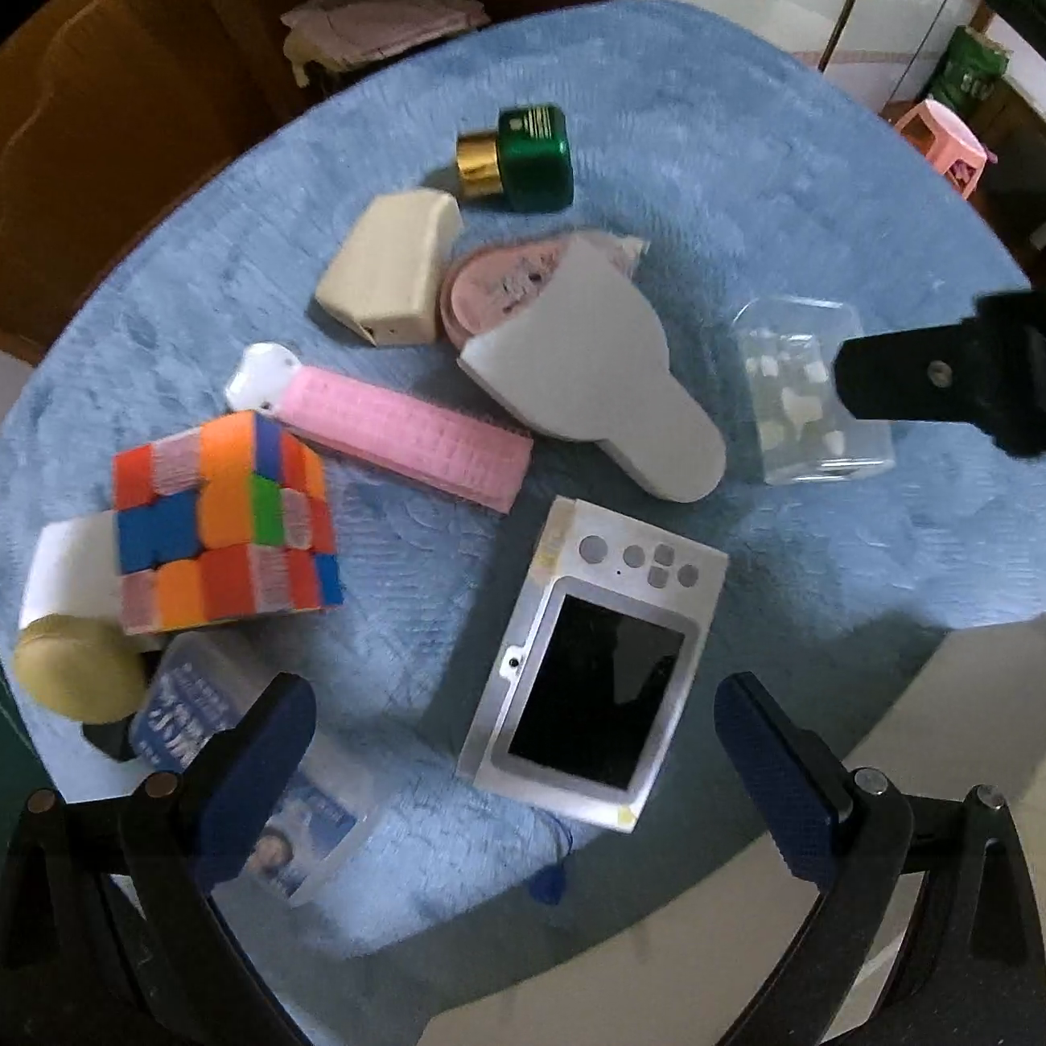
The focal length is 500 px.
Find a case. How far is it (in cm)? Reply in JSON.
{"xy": [412, 434], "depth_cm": 14.2}
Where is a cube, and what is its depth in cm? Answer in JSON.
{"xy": [227, 523], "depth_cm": 11.2}
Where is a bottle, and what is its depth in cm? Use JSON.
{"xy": [520, 161], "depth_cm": 14.4}
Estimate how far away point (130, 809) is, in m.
0.05
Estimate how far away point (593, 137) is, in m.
0.17
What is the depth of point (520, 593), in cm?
13.8
